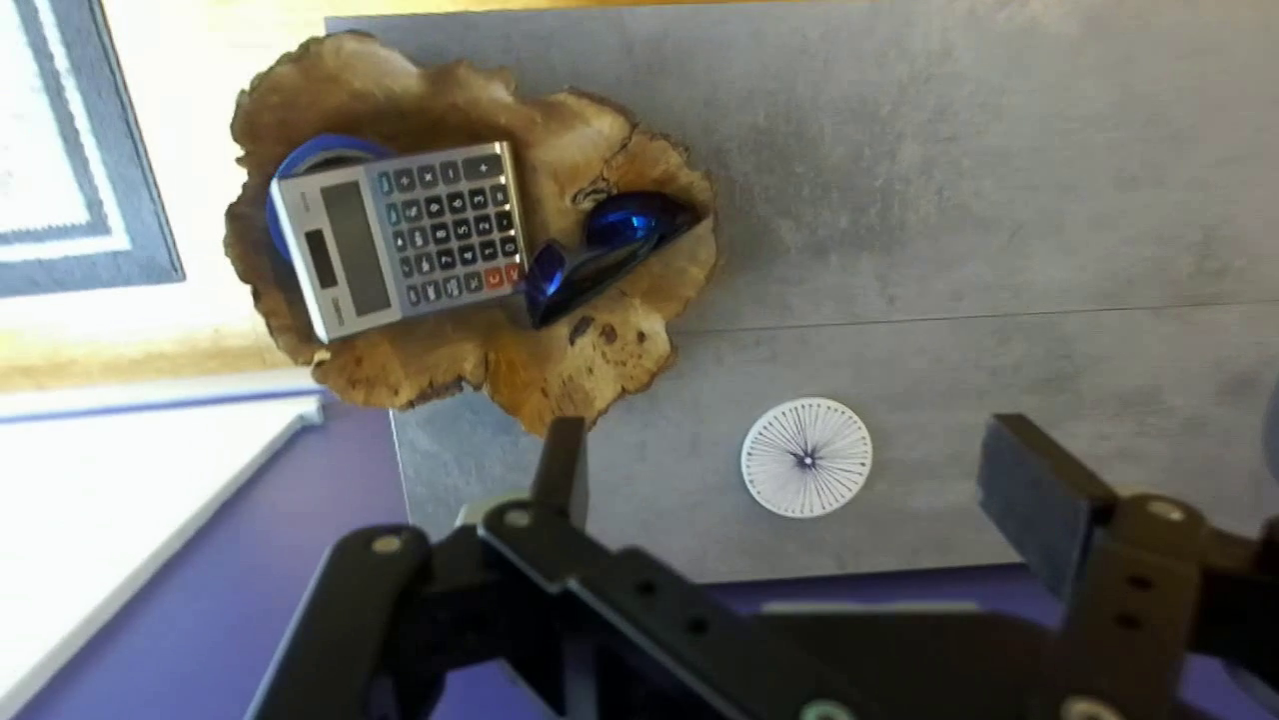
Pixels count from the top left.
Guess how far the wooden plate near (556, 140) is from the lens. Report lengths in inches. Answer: The distance between the lens and the wooden plate near (556, 140) is 18.7 inches.
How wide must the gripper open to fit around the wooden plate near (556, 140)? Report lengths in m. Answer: Measured across, the wooden plate near (556, 140) comes to 0.293 meters.
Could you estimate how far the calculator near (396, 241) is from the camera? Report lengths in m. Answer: The calculator near (396, 241) is at a depth of 0.468 meters.
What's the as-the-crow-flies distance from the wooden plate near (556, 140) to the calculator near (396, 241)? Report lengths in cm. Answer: Between the wooden plate near (556, 140) and the calculator near (396, 241), the distance is 12.1 centimeters.
